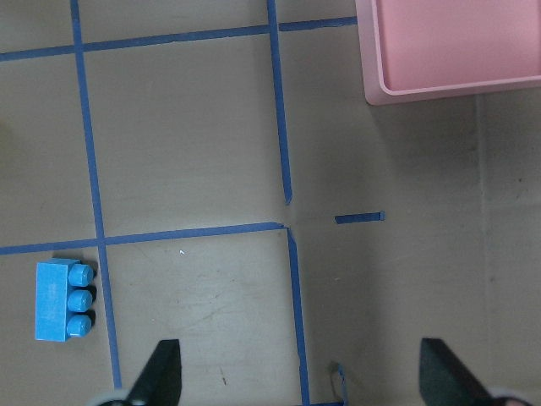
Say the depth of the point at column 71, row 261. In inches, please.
19.5 in
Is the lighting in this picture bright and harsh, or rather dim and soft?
Rather dim and soft
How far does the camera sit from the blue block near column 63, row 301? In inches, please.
18.9 in
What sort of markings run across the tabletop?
Blue tape-like lines cross the surface in a rough grid, with some gaps and a short separate piece.
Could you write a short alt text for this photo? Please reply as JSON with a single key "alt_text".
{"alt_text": "Overhead view of a gray surface marked with blue lines, with a small blue toy brick on the left and part of a pink container at the top right."}
